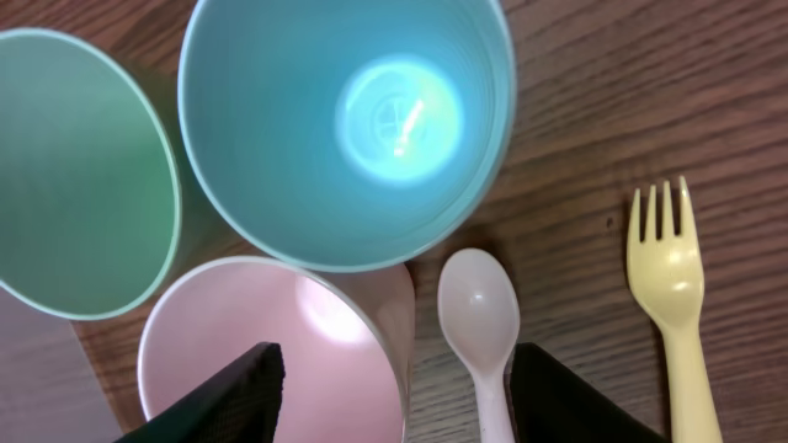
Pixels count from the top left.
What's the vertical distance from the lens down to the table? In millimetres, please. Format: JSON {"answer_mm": 168}
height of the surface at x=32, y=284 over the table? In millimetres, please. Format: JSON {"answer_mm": 81}
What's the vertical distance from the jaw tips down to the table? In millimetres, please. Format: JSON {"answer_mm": 82}
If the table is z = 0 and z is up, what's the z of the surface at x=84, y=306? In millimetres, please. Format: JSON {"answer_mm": 81}
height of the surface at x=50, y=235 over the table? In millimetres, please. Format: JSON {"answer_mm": 69}
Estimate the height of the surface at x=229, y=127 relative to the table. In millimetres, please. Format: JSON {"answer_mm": 70}
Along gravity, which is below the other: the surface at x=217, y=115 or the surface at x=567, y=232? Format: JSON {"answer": "surface at x=567, y=232"}
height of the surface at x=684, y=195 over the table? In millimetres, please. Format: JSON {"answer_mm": 0}
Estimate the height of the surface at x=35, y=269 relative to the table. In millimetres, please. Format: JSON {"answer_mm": 77}
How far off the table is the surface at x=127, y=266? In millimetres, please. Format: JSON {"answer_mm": 61}
